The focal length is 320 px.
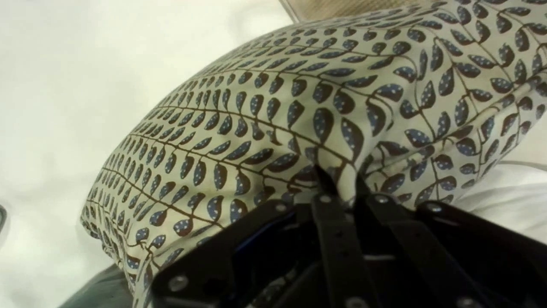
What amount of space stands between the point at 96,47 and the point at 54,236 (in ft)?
0.979

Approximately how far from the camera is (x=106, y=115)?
1.618 ft

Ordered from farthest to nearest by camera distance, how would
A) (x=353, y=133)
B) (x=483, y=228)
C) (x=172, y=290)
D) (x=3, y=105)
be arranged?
(x=3, y=105)
(x=353, y=133)
(x=483, y=228)
(x=172, y=290)

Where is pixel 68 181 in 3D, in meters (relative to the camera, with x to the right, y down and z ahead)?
(-0.316, 0.043, 0.490)

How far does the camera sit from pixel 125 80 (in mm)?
495

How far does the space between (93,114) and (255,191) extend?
43.8 centimetres

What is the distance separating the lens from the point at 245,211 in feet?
0.495

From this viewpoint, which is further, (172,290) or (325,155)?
(325,155)

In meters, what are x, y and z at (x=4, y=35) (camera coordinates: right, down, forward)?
(-0.393, -0.174, 0.466)

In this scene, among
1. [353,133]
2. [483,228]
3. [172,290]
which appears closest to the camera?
[172,290]

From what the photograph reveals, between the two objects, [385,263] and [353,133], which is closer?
[385,263]

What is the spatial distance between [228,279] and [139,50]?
49.5 cm

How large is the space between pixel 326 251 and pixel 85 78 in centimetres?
51.8

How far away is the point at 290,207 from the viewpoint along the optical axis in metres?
0.122

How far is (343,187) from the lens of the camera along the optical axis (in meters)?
0.133

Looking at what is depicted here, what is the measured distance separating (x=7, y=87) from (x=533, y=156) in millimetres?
758

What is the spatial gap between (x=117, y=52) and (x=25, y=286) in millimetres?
383

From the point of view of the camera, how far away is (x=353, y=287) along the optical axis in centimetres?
7.3

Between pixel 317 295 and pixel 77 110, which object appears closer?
pixel 317 295

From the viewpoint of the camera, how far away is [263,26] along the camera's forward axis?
0.533 metres

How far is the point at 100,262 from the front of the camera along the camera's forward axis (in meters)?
0.502

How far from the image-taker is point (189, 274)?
8.7 centimetres

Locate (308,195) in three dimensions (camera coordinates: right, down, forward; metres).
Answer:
(0.016, 0.019, 0.141)
